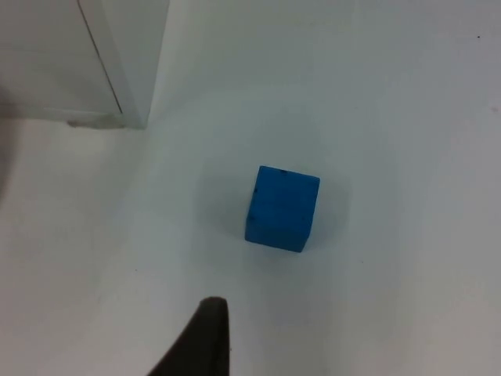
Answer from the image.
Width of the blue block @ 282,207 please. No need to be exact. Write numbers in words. five centimetres
